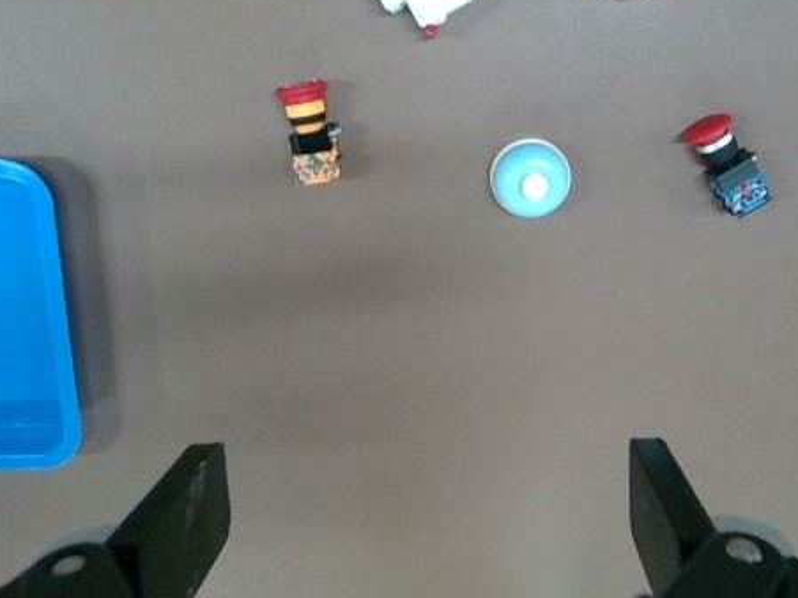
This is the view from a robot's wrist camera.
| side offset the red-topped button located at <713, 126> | Right by 20cm |
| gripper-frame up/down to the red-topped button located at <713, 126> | Up by 8cm |
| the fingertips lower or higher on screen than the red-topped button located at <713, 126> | Lower |
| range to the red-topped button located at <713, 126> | 52cm |
